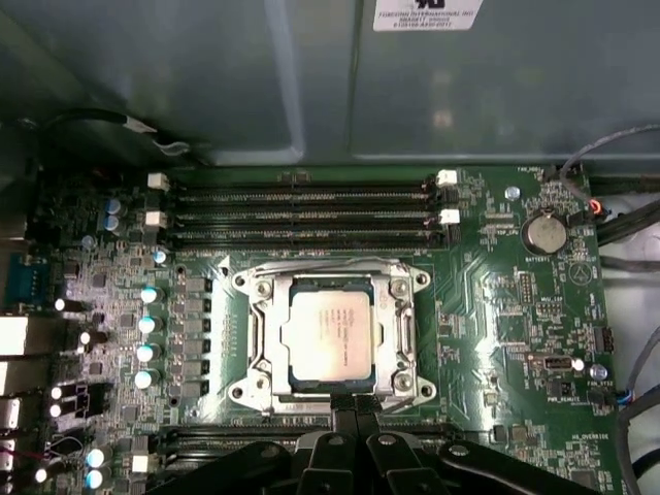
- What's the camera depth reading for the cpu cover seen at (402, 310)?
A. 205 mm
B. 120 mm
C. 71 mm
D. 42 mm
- A. 205 mm
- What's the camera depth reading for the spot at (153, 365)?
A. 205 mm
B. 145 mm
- A. 205 mm
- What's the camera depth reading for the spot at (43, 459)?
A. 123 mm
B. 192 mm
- B. 192 mm
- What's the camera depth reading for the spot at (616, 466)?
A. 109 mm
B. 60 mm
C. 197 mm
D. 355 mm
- C. 197 mm
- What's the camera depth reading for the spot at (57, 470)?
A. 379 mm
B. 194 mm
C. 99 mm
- B. 194 mm
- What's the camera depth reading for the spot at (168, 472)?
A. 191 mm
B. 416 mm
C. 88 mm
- A. 191 mm
